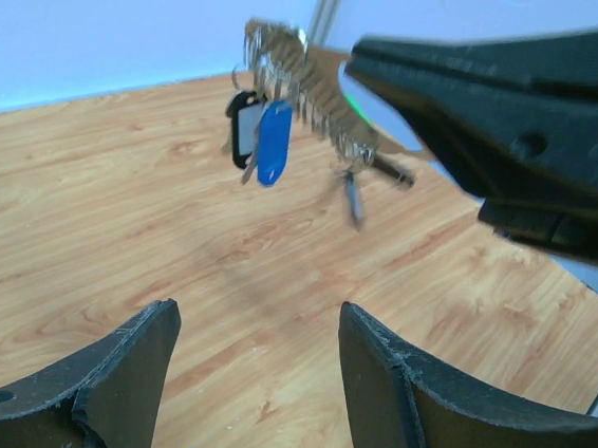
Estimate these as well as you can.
* **the blue key lateral offset:** Right by 1.0 cm.
